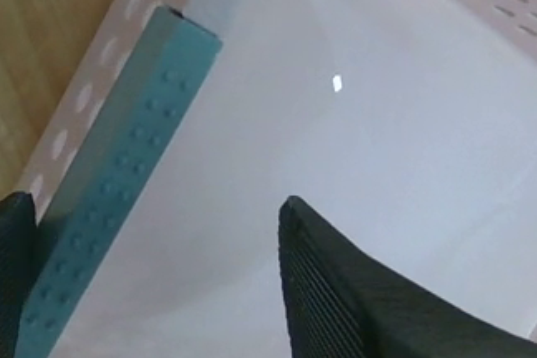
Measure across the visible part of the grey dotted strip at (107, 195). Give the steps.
True size ~ 1.5 cm
Endpoints: (66, 172), (130, 208)
Apparent size = sqrt((130 - 66)**2 + (208 - 172)**2) = 73 px
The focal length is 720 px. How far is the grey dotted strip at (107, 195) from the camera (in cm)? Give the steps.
Depth = focal length * true size / apparent size = 720 * 1.5 / 73 = 14.8 cm
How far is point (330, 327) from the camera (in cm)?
9.3
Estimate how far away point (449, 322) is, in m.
0.081
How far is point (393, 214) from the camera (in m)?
0.290
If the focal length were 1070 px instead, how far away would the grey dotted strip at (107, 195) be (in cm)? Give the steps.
Depth = focal length * true size / apparent size = 1070 * 1.5 / 73 = 22.0 cm
